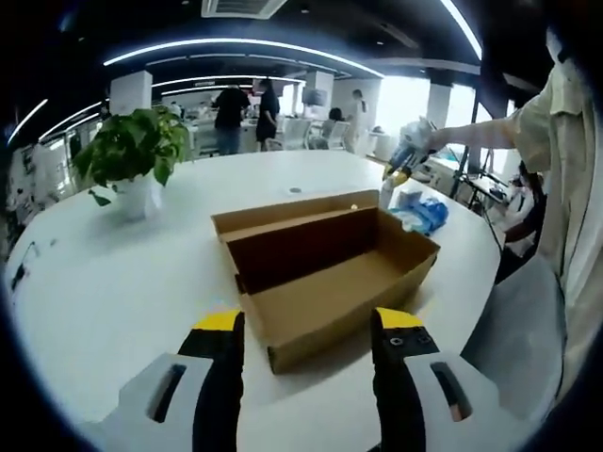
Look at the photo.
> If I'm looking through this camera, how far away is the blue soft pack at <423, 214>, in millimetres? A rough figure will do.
roughly 491mm
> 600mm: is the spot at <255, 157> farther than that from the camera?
yes
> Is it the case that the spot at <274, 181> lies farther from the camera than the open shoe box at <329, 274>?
yes
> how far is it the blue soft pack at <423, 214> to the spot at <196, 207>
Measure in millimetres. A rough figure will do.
roughly 629mm
